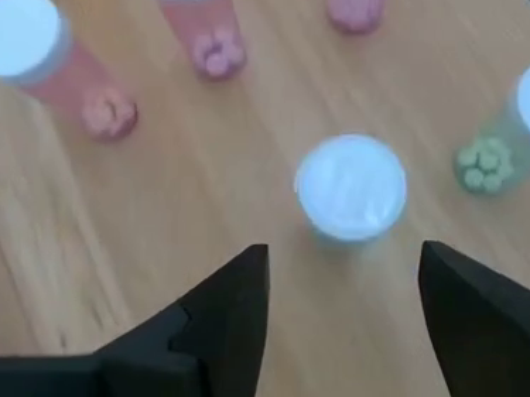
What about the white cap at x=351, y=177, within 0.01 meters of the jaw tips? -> no
